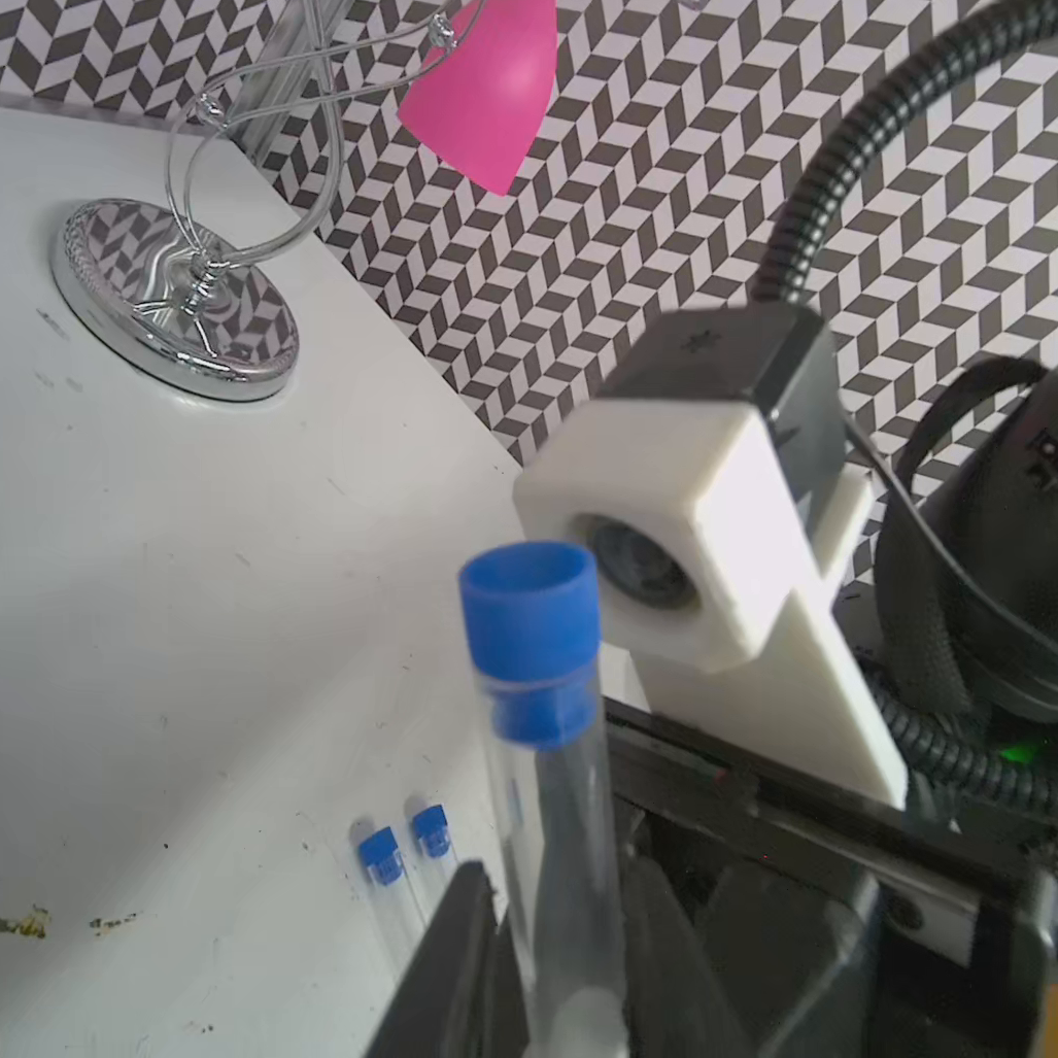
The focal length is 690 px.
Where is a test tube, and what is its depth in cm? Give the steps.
Position in the image: (543, 763)
Edge pixels: (493, 805), (609, 796)
Apparent size = √((609 − 493)² + (805 − 796)²) = 116 px
Actual size ≈ 1.3 cm
Distance from the camera = focal length × actual size ÷ apparent size = 690 × 1.3 ÷ 116 = 7.7 cm
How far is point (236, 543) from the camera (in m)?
0.37
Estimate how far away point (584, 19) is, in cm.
58.3
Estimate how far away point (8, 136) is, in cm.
43.2
